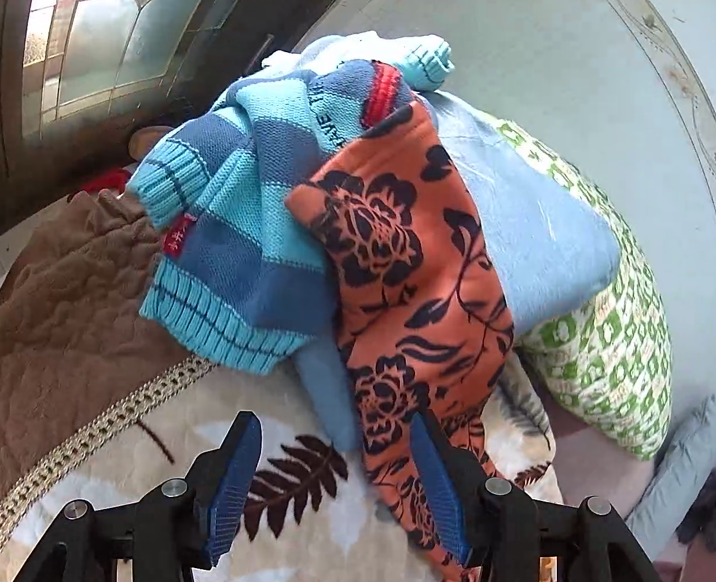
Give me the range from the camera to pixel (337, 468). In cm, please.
26.7 cm from the camera.
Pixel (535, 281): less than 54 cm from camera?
yes
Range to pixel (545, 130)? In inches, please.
It's roughly 23.7 in from the lens.
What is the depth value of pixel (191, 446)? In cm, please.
It's roughly 19.7 cm from the lens.
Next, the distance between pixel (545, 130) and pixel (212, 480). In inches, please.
About 30.3 in.
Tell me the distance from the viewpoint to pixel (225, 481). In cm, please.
That's 7.3 cm.
